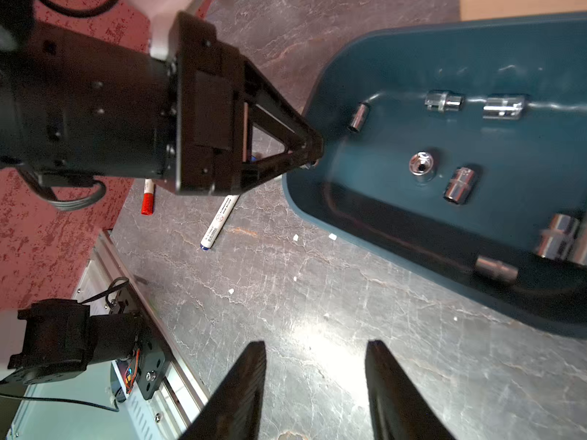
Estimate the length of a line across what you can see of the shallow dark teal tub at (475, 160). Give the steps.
Real size ≈ 17.4 cm
Edge pixels: (475, 22), (475, 300)
Size in pixels = 300 − 22 = 278 px
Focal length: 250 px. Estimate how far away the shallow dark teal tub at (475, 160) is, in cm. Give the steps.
Depth = focal length × real size / size in pixels = 250 × 17.4 / 278 = 15.6 cm
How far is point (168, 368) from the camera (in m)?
0.356
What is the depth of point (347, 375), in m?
0.227
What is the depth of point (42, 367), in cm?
28.6
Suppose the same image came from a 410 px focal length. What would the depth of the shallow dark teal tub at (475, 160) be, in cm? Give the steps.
Depth = focal length × real size / size in pixels = 410 × 17.4 / 278 = 25.7 cm
